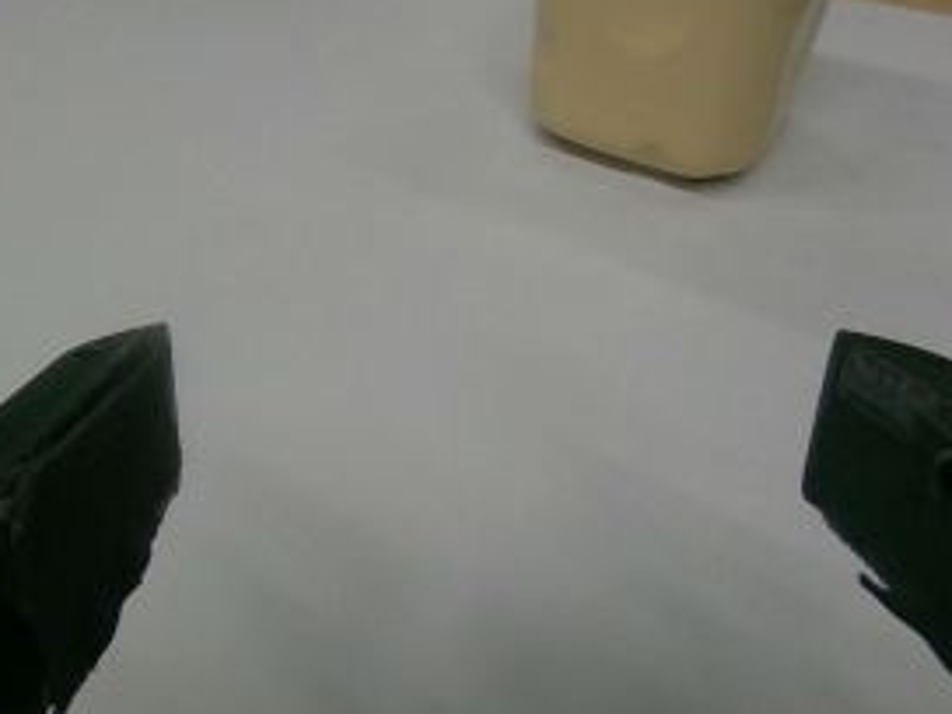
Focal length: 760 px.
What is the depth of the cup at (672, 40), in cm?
23.4
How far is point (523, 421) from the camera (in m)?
0.196
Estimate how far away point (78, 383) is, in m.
0.075
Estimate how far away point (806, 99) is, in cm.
30.5
